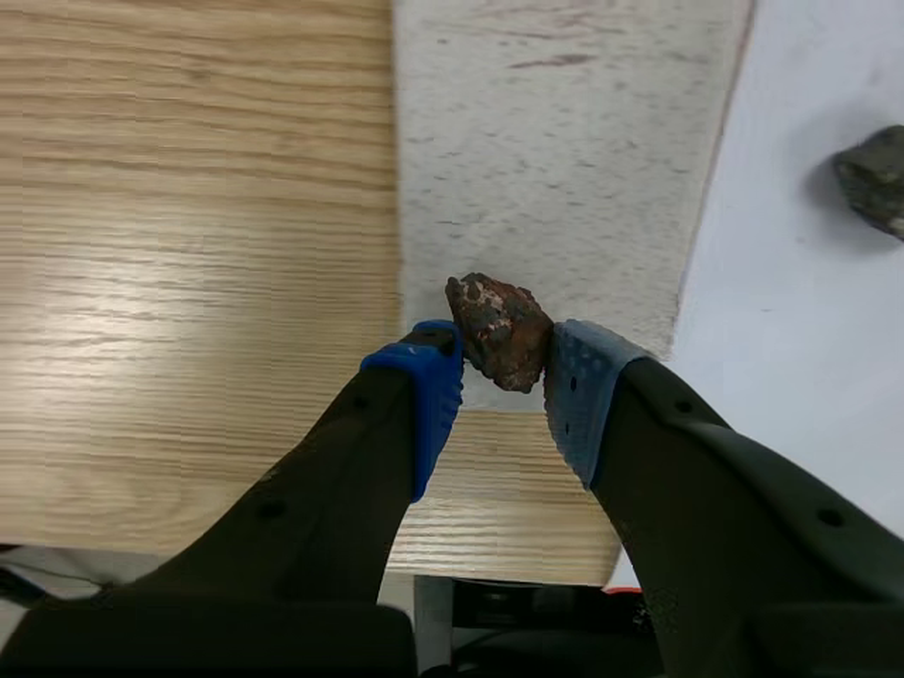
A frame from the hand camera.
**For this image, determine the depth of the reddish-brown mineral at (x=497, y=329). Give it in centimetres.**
around 12.7 centimetres

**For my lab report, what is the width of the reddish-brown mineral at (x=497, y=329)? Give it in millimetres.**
around 24 millimetres

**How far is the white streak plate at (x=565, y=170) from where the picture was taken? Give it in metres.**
around 0.107 metres

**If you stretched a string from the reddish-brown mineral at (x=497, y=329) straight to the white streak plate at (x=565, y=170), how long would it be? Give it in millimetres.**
around 38 millimetres

